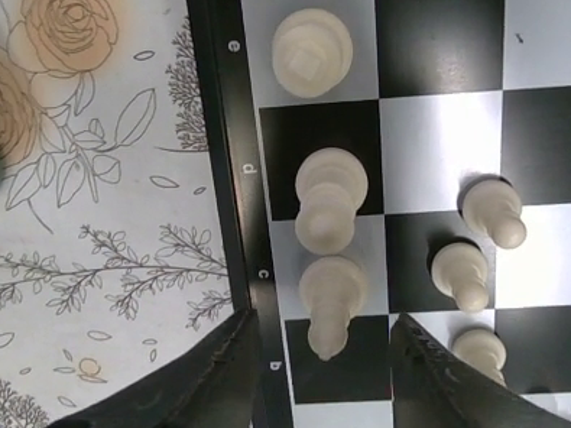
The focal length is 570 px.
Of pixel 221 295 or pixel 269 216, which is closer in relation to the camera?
pixel 269 216

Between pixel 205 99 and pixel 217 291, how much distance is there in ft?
0.22

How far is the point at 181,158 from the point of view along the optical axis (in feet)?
0.58

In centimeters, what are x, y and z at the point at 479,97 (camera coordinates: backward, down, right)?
(-14.4, -3.0, 5.0)

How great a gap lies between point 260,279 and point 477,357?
68mm

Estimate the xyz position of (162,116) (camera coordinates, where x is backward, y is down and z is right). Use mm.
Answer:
(-173, -29, -36)

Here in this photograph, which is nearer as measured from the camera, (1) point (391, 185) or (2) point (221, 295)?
(1) point (391, 185)

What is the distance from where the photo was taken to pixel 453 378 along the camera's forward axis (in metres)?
0.09

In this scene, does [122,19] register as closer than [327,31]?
No

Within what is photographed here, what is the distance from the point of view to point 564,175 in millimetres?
147

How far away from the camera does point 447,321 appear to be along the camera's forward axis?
0.17m

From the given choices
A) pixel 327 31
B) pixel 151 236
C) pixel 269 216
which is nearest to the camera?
pixel 327 31

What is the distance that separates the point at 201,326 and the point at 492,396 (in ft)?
0.41

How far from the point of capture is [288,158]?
15.5 cm

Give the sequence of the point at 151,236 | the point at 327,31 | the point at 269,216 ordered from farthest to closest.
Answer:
the point at 151,236 → the point at 269,216 → the point at 327,31

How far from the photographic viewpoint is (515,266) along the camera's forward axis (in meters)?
0.16

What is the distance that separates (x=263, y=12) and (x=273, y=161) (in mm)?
38

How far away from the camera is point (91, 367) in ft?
0.67

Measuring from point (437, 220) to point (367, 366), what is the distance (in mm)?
52

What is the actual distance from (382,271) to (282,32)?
0.07 m

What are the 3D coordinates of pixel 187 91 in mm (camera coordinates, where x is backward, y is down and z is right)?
(-170, -35, -28)

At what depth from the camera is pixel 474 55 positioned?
14.1 centimetres

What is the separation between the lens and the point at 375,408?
178 millimetres
